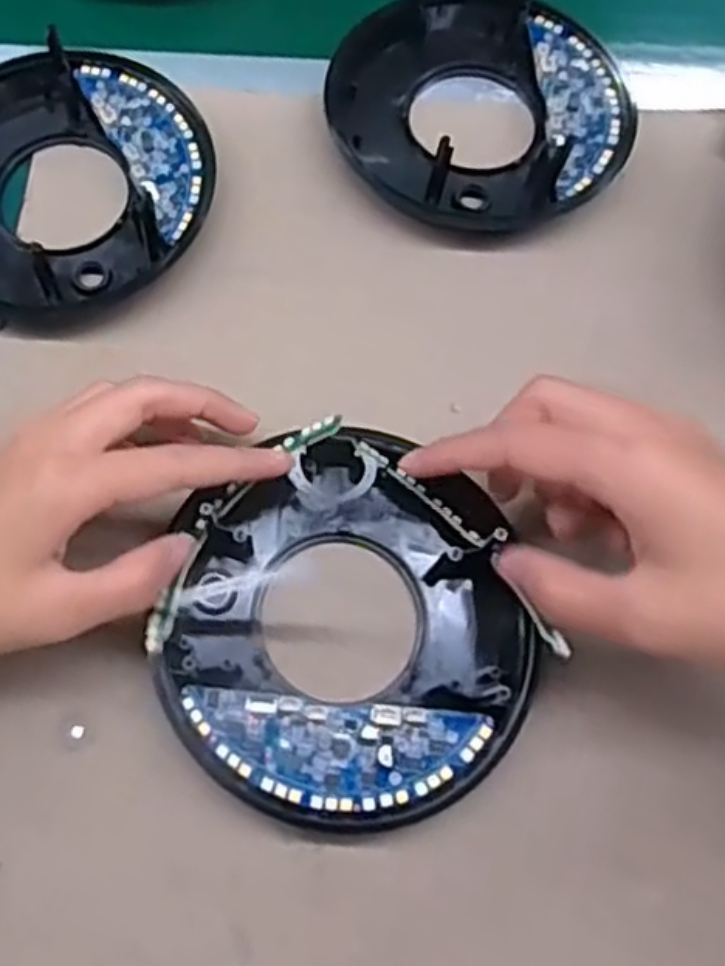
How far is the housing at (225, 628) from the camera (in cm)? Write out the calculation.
Opposite edges: (345, 426), (345, 833)
Physical size ≈ 13.8 cm
Apparent size = 833 − 426 = 407 px
Focal length ≈ 920 px
Distance = focal length × physical size ÷ apparent size = 920 × 13.8 ÷ 407 = 31.2 cm
